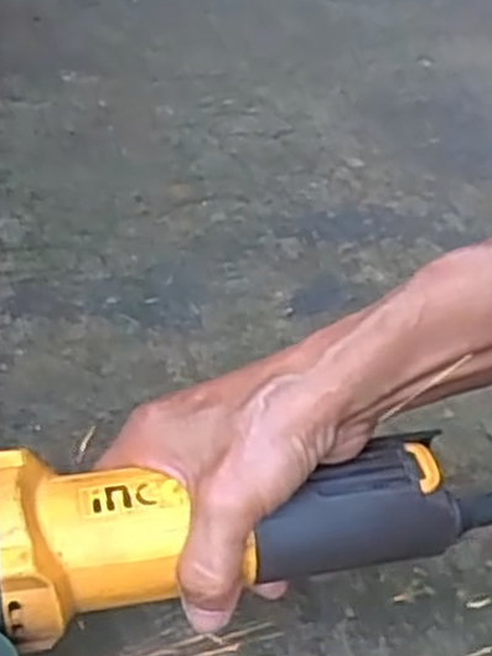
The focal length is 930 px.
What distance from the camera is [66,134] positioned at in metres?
0.850

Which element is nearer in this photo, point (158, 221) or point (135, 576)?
point (135, 576)

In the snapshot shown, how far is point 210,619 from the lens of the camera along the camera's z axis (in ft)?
1.245

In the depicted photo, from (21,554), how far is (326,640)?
199 mm

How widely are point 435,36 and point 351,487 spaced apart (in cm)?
81.1

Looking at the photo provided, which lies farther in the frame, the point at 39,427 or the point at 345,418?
the point at 39,427

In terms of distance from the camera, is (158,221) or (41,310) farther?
(158,221)

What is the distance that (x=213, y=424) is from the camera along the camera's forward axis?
0.376 metres

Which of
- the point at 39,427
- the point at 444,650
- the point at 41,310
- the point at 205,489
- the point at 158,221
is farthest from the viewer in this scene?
the point at 158,221

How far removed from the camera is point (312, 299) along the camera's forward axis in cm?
70.1

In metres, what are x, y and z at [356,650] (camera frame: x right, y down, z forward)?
(0.057, 0.167, 0.482)

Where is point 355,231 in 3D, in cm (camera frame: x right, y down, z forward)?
(8.8, -7.8, 76.5)

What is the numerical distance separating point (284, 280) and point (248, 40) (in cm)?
42.7

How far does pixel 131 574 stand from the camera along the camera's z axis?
37.5cm

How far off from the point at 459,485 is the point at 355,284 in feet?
0.655

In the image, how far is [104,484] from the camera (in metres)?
0.389

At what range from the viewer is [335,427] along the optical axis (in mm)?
373

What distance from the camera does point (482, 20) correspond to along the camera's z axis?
1.143m

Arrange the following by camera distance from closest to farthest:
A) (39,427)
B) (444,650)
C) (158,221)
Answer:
1. (444,650)
2. (39,427)
3. (158,221)

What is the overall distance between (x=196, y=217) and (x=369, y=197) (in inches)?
5.92

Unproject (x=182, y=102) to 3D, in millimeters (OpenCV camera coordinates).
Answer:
(-63, -221, 918)

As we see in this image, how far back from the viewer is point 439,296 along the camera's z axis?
372 millimetres

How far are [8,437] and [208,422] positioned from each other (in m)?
0.239
